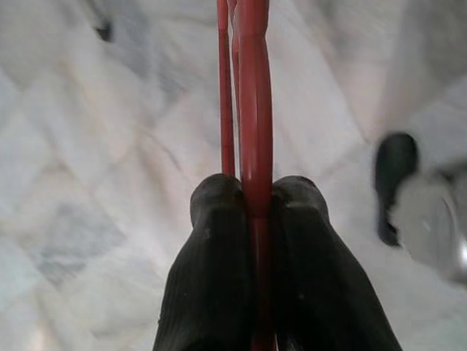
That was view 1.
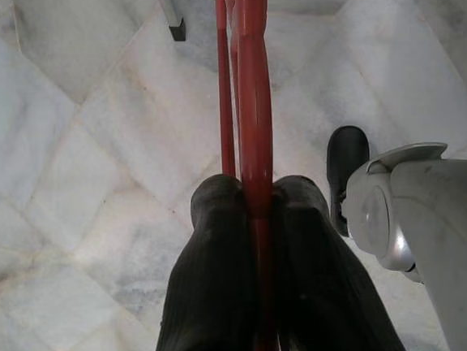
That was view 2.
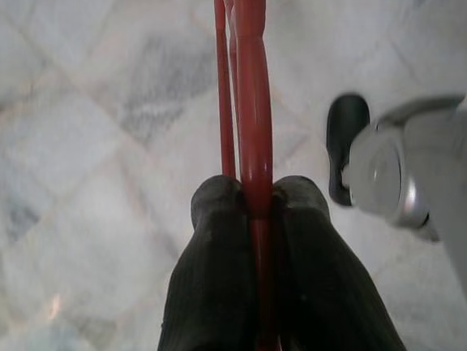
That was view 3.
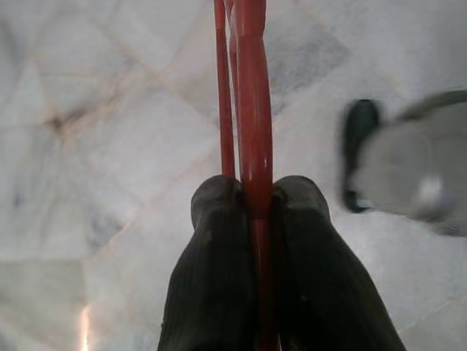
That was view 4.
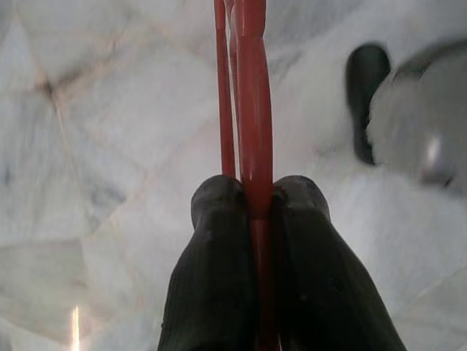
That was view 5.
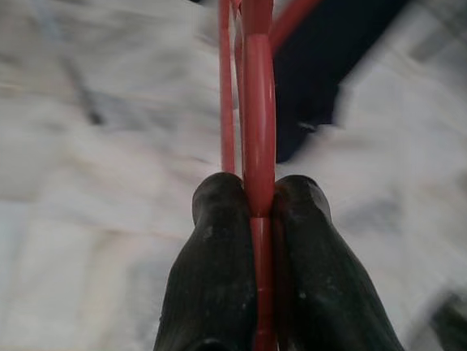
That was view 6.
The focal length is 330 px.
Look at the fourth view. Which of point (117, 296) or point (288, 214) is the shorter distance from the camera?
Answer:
point (288, 214)
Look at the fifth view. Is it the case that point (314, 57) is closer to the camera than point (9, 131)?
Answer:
yes
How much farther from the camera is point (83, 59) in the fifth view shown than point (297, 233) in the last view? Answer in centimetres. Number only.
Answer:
55.0
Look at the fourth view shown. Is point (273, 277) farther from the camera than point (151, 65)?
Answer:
no
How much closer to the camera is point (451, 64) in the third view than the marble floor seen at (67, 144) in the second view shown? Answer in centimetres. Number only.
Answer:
15.0
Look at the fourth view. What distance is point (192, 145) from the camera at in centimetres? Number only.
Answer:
65.1
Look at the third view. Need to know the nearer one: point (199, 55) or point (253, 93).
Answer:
point (253, 93)
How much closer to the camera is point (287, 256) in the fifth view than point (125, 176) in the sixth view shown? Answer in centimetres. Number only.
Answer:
73.2
